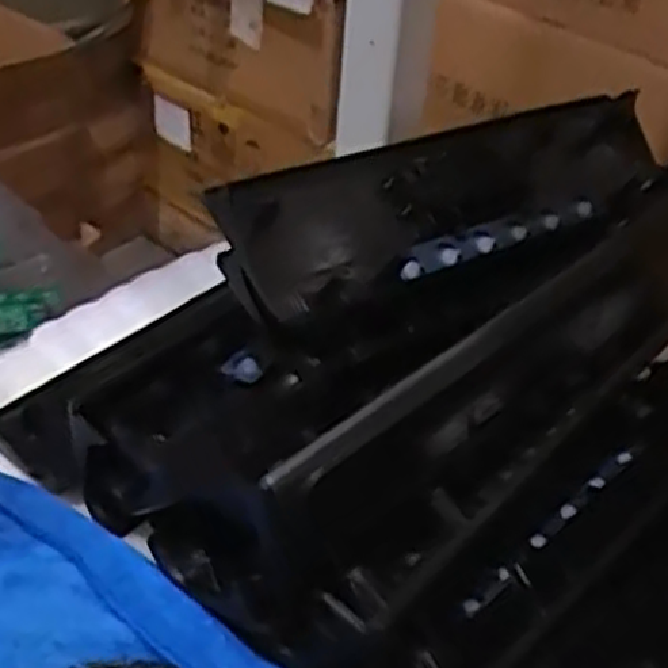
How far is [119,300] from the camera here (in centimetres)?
53.4

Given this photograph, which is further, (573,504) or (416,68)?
(416,68)

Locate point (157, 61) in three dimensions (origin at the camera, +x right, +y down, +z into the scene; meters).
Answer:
(-0.296, -0.455, 1.709)

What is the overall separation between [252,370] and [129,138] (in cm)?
148.7

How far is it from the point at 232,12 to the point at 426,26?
1.024 meters

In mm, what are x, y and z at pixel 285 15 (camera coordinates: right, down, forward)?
(-73, -469, 1517)

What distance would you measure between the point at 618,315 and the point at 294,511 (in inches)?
6.62

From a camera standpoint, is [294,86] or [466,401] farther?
[294,86]

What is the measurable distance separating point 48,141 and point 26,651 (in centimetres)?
125.8

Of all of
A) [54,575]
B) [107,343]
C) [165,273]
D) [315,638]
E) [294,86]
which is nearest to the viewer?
[315,638]

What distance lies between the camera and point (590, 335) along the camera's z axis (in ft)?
1.297

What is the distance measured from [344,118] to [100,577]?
0.324 metres

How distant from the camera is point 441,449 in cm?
34.9

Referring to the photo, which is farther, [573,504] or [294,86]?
[294,86]

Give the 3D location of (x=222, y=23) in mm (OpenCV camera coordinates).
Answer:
(-169, -469, 1554)

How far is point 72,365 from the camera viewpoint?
19.22 inches

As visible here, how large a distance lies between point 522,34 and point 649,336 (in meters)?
0.727

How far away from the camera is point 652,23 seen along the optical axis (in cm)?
116.0

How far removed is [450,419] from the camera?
34.6 cm

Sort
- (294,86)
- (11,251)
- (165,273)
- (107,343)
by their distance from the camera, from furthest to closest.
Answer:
(294,86) → (11,251) → (165,273) → (107,343)

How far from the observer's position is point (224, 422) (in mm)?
382

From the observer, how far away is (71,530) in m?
0.398

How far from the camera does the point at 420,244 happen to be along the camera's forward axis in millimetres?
409
